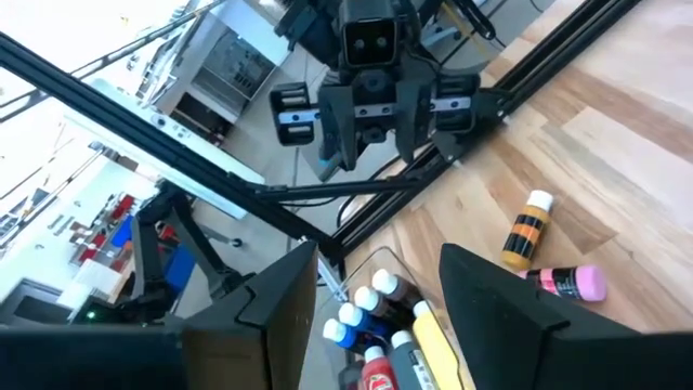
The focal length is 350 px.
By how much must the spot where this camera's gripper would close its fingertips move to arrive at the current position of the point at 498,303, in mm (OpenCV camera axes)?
(21, 3, -37)

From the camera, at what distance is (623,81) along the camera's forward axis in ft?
1.499

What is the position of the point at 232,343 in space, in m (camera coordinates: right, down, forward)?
(-0.015, 0.020, 0.047)

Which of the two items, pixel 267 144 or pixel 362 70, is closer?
pixel 362 70

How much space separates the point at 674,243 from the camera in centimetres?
32.6

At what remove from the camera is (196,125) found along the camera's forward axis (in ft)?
18.757

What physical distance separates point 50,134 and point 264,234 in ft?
9.325

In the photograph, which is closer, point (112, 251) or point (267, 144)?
point (112, 251)

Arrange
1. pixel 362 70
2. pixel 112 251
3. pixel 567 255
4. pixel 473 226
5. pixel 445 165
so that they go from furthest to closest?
pixel 112 251, pixel 445 165, pixel 473 226, pixel 567 255, pixel 362 70

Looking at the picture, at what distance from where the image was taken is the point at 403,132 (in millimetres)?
271

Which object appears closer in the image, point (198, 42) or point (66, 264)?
point (66, 264)

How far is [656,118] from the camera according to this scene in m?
0.399

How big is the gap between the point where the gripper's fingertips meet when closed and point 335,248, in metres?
0.645

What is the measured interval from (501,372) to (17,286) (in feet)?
19.197

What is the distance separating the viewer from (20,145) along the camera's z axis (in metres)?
3.893

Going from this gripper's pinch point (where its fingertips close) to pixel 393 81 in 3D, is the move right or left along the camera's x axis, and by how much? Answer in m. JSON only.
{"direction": "right", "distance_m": 0.030}

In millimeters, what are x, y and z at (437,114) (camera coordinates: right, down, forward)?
(84, -76, 325)

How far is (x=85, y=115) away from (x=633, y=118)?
2.489ft

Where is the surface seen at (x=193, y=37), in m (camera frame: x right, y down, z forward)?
(-2.301, -2.385, 5.243)

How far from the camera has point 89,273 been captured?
312.9cm

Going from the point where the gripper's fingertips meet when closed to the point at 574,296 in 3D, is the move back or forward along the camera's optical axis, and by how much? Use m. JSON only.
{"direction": "forward", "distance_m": 0.237}

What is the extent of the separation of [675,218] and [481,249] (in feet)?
0.686

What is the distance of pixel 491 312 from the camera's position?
7.5cm

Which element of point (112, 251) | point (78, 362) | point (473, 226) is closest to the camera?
point (78, 362)

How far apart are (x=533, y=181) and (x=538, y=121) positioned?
0.111 metres

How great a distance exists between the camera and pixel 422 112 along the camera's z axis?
0.298 m

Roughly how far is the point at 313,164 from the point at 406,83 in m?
0.769
